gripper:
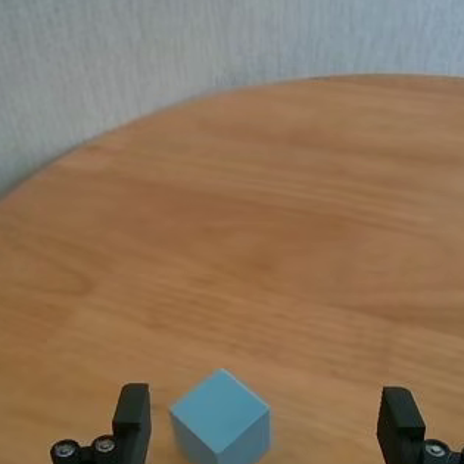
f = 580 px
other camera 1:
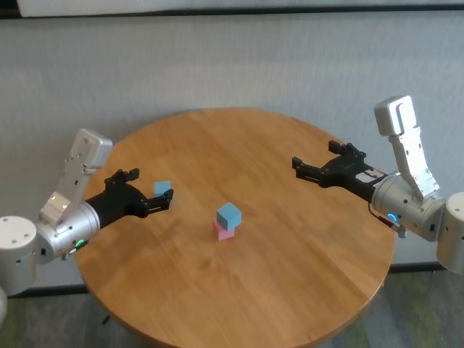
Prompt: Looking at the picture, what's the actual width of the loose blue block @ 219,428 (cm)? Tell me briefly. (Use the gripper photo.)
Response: The width across the loose blue block @ 219,428 works out to 4.3 cm.

